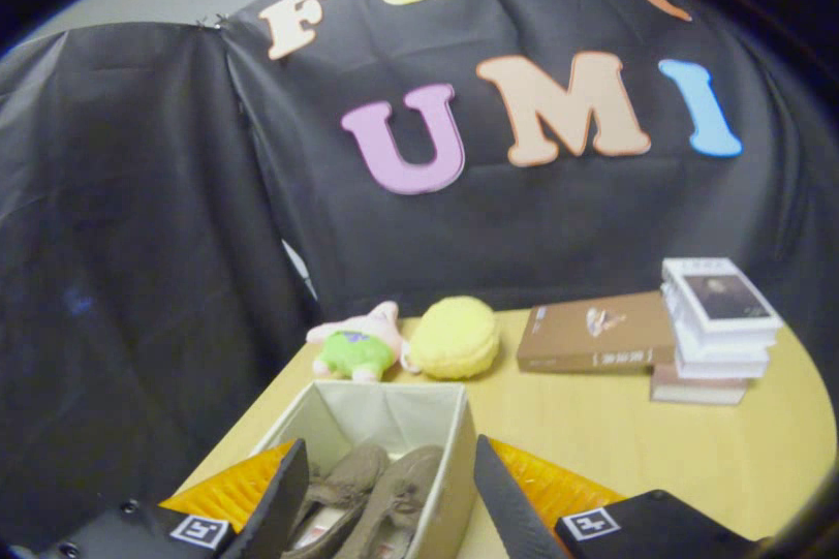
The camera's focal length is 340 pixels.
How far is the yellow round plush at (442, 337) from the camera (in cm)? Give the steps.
Real size ≈ 15.0 cm
Opposite edges: (410, 337), (498, 337)
Size in pixels = 498 - 410 = 88 px
Distance = focal length × real size / size in pixels = 340 × 15.0 / 88 = 58.0 cm
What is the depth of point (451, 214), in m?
0.838
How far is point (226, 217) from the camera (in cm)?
78.4
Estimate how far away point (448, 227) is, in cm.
86.2
